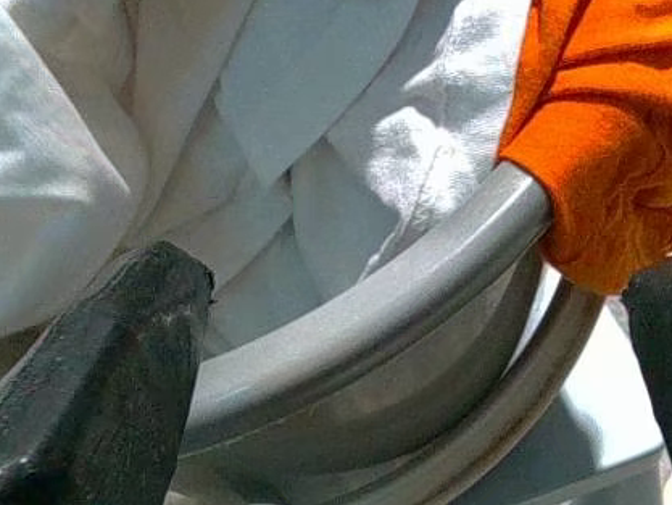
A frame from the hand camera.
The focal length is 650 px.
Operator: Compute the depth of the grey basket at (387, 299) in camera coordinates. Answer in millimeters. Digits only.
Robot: 127
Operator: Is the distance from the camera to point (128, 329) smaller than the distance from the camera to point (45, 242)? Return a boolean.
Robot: true
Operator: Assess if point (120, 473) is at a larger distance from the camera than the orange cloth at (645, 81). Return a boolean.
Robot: false
